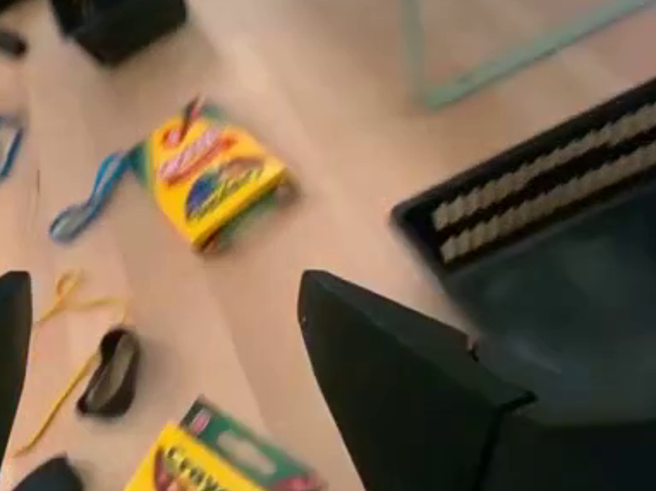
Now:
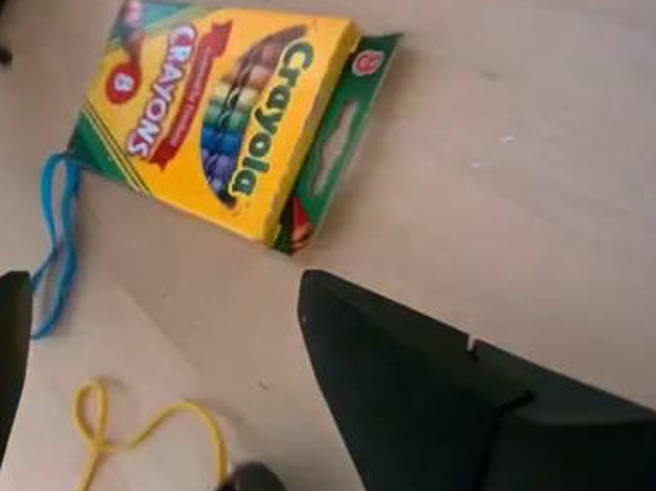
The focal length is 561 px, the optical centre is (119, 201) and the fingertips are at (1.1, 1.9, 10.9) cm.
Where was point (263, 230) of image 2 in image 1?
[196, 241]
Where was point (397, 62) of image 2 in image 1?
[294, 199]
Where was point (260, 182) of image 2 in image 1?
[205, 217]
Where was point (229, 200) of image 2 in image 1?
[188, 218]
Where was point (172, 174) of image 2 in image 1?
[171, 193]
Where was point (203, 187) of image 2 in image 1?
[181, 207]
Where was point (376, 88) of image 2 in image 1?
[277, 206]
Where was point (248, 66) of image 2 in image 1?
[234, 162]
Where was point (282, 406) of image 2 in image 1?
[162, 320]
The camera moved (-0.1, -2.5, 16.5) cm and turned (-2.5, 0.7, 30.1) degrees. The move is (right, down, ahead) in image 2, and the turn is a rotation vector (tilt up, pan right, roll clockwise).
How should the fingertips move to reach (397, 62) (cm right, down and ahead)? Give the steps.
Same point in image 1: (294, 199)
Lens distortion: small
Corrected for the turn = (294, 199) rotated by (2.5, -0.7, -30.1) degrees = (257, 90)
Shift in x = 257 - 397 = -140 px
Pixels from centre = 257 - 119 = 138 px
Depth = (focal length * move right - pixels from centre * move ahead) / shift = (561 * (-0.1) - 138 * 16.5) / (-140) = (-56.1 - 2277) / (-140) = -2333.1 / (-140) = 16.7 cm
Right of the camera = (x - centre x) * depth / focal length = (397 - 119) * 16.7 / 561 = 8.3 cm
Down from the camera = (y - centre y) * depth / focal length = (62 - 201) * 16.7 / 561 = -4.1 cm
Offset = (right, down, depth) - fingertips = (8.3, -4.1, 16.7) - (1.1, 1.9, 10.9) = (7.2, -6.0, 5.8) cm
Would the fingertips close on that exact spot? no
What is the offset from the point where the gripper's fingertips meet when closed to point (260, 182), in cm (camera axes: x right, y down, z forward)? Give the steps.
Same point in image 1: (205, 217)
Lens distortion: small
Corrected for the turn = (205, 217) rotated by (2.5, -0.7, -30.1) degrees = (189, 150)
Shift in x = 189 - 260 = -71 px
Pixels from centre = 189 - 119 = 70 px
Depth = (focal length * move right - pixels from centre * move ahead) / shift = (561 * (-0.1) - 70 * 16.5) / (-71) = (-56.1 - 1155) / (-71) = -1211.1 / (-71) = 17.1 cm
Right of the camera = (x - centre x) * depth / focal length = (260 - 119) * 17.1 / 561 = 4.3 cm
Down from the camera = (y - centre y) * depth / focal length = (182 - 201) * 17.1 / 561 = -0.6 cm
Offset = (right, down, depth) - fingertips = (4.3, -0.6, 17.1) - (1.1, 1.9, 10.9) = (3.2, -2.5, 6.2) cm
Would the fingertips close on that exact spot? no
